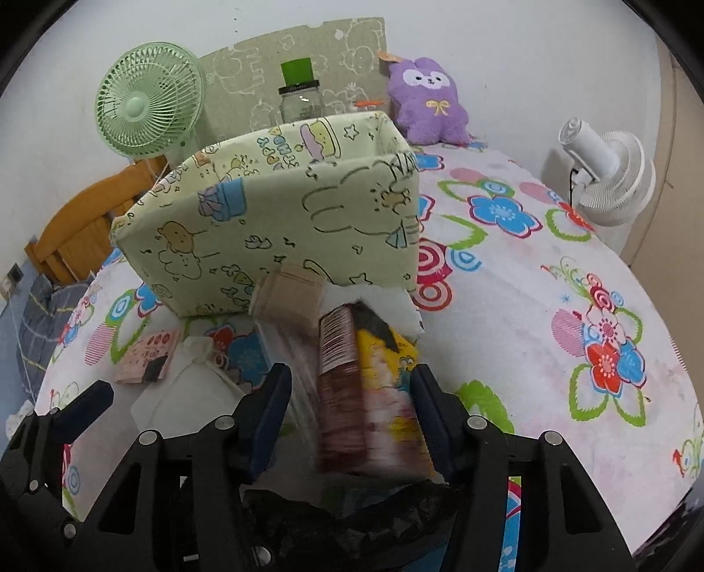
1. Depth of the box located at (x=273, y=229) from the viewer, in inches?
The camera is 5.3 in from the box located at (x=273, y=229).
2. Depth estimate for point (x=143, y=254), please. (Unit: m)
Maybe 0.137 m.
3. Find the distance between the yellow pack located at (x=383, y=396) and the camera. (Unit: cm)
Somewhere near 9.7 cm.
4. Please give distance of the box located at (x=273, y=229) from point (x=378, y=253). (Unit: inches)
Estimated: 2.3 in.
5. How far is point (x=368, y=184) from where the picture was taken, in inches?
That's 4.5 in.
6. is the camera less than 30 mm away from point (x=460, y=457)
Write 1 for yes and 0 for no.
0
